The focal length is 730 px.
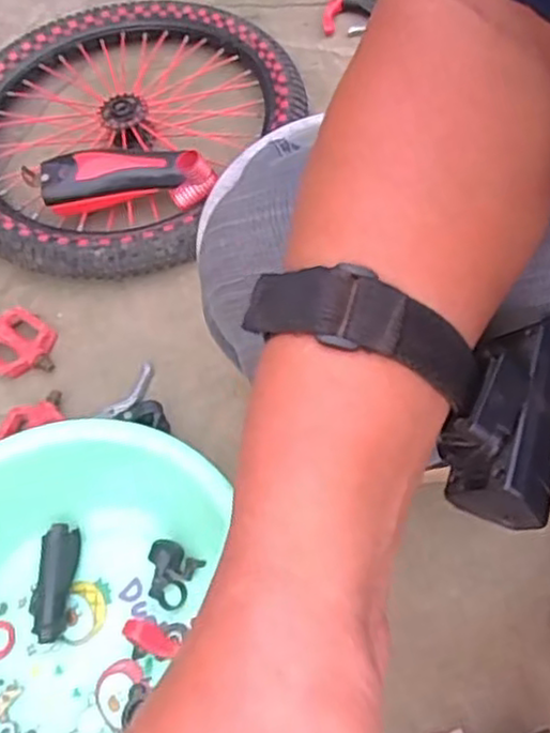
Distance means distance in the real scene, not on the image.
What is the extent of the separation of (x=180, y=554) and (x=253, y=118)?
576mm

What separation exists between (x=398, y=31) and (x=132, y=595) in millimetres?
647

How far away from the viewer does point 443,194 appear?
231 millimetres

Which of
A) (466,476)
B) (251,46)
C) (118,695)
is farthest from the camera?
(251,46)

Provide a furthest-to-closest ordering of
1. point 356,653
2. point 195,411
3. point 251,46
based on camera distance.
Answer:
point 251,46 > point 195,411 > point 356,653

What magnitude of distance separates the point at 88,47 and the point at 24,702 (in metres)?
0.86

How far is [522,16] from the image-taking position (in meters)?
0.23

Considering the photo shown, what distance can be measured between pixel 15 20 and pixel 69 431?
0.83 meters

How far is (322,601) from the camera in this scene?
21.2 centimetres

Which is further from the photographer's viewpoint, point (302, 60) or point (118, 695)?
point (302, 60)

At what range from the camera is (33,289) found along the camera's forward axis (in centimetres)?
94.1

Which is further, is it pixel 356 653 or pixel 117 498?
pixel 117 498

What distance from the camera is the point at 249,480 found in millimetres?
227

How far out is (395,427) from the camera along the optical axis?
0.758 feet

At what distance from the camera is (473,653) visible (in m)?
0.70

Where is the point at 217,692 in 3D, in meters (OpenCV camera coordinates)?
(-0.013, 0.081, 0.204)

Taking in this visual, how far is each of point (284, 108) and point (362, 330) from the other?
2.617 ft

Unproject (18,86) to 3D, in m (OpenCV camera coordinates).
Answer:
(-0.376, -0.414, 1.065)

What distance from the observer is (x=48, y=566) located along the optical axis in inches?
29.85

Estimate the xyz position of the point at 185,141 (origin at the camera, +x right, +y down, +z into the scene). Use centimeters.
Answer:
(-12.2, -30.9, 98.2)

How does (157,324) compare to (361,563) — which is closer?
(361,563)

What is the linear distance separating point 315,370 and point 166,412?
2.029 feet

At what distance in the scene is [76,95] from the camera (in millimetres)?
1052
